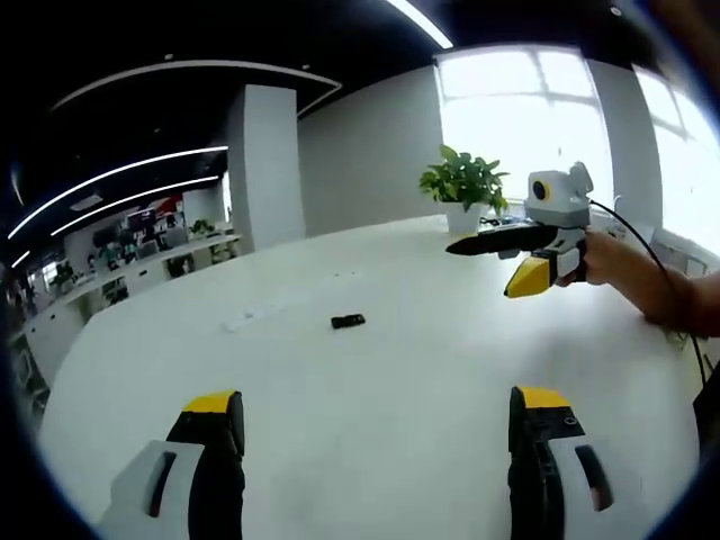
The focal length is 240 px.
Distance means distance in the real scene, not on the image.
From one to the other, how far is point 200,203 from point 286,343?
6.553m

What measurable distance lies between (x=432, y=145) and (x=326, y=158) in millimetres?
1561

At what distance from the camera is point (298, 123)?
10.067 ft

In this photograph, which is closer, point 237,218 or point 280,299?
point 280,299

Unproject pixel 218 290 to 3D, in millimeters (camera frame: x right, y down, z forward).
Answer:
(-348, 17, 466)

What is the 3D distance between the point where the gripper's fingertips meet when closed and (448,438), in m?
0.082

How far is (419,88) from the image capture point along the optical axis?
1.922 m

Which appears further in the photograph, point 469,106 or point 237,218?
point 237,218

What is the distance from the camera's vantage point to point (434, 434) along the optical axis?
5.53 inches

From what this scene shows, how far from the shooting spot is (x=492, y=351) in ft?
0.719

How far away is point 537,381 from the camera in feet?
0.542

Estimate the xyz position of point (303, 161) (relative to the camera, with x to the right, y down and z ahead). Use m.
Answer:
(-1.064, -1.907, 3.285)

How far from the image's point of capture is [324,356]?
0.242 meters

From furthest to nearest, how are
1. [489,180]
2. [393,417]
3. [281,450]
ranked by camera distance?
[489,180] > [393,417] > [281,450]

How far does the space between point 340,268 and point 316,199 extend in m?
3.162

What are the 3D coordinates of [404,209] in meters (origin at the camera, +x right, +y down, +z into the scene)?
(0.373, -0.823, 2.572)

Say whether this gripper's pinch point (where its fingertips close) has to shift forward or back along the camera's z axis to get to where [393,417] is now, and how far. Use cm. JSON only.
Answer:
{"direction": "forward", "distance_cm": 3.6}

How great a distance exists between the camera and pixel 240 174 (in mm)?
2122

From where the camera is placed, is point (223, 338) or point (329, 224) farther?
point (329, 224)

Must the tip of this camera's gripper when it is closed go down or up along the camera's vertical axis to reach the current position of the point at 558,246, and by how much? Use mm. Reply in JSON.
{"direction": "up", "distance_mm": 84}

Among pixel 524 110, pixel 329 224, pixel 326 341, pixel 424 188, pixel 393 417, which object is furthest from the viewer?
pixel 329 224

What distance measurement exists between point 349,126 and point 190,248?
93.07 inches

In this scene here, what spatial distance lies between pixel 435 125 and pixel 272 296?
2.450 metres

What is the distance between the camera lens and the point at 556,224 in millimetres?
202

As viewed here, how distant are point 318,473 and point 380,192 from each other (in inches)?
111.48

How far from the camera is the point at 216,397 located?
0.084m

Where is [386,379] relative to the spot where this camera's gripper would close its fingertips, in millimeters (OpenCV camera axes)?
(16, 36, 78)
